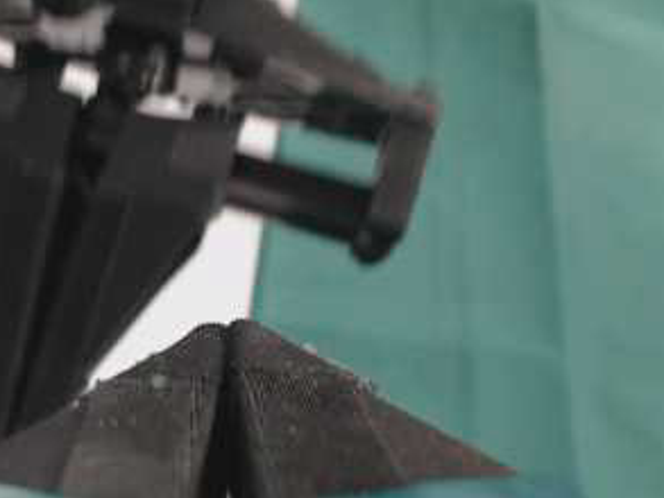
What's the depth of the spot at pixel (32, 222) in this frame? 27.7 centimetres
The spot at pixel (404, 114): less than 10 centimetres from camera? no
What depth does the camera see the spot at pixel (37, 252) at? 27.7 centimetres
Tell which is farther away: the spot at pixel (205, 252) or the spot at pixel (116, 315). the spot at pixel (205, 252)
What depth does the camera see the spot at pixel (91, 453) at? 10.7 centimetres
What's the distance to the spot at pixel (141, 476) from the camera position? 10.3 centimetres
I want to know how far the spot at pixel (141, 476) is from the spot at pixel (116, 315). 17.8 centimetres
